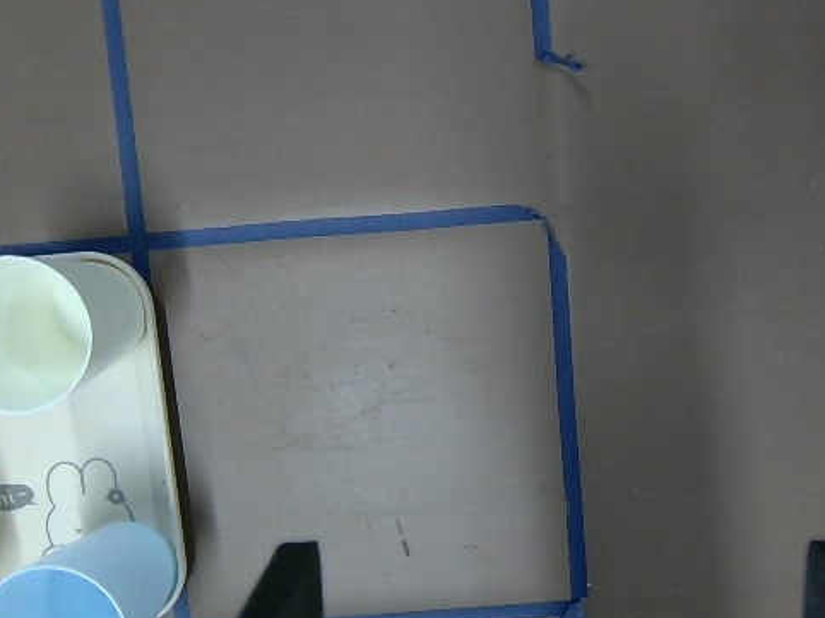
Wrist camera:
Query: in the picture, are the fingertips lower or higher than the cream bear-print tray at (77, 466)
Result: The fingertips are lower in the picture.
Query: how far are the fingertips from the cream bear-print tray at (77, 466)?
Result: 41.4 cm in a straight line.
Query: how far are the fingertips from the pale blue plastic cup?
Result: 41.1 cm in a straight line.
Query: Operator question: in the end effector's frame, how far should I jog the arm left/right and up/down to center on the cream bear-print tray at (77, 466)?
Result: Shift 26.9 cm to the left and 9.0 cm down.
